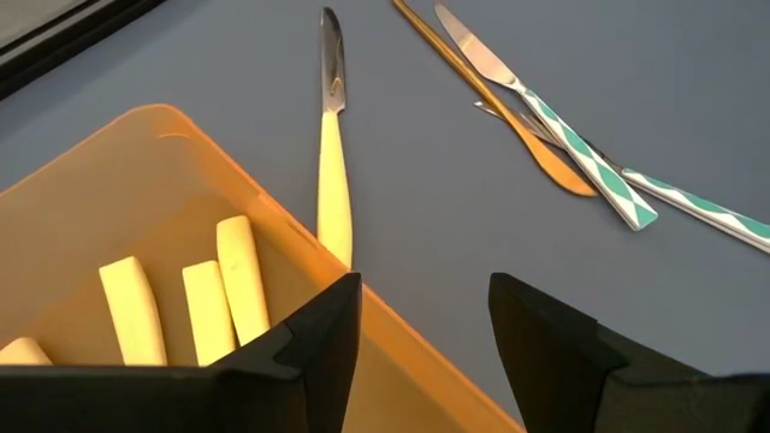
<question>fingertips to the pale yellow utensil handle at (x=335, y=224), forward component along the approach axis only? Measure in millimetres.</question>
<answer>110 millimetres from the fingertips.</answer>
<question>Along the direction of approach, how far does the brown tray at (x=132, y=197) lie ahead of the tips? Measure in millimetres.</question>
<answer>121 millimetres forward.</answer>
<question>aim check on the pale yellow utensil handle at (x=335, y=224), tolerance 20 millimetres
Write 1 for yes and 0 for no.</question>
<answer>0</answer>
<question>Is the brown tray sitting left or right of the fingertips?</question>
<answer>Left, that's it.</answer>
